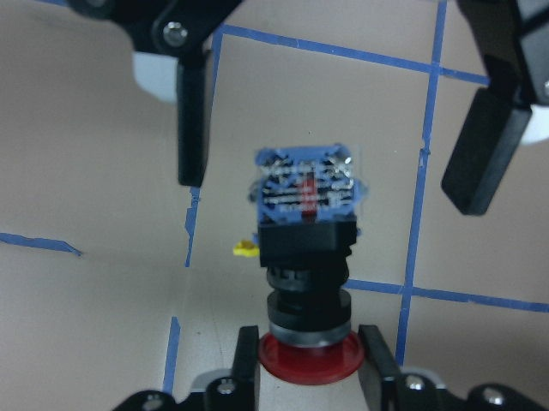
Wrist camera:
### Give me the range from the camera to the surface at [502, 75]. Use millimeters.
119 mm.

### What's the distance to the surface at [304, 383] from the camera position (millimeters)?
125 mm.

### Which would the camera see as farther away: the surface at [386, 363] or the surface at [521, 47]?
The surface at [386, 363].

### How far is the surface at [521, 47] to the surface at [386, 363] (millimeters)?
99 mm.

### Along the viewing direction, how far away is the surface at [139, 340] (millimeters)?
396 mm.

### Estimate depth: the surface at [411, 342]. Use millimeters.
430 mm.

### At what distance from the camera does the surface at [149, 311] appear (millimeters)?
398 mm.

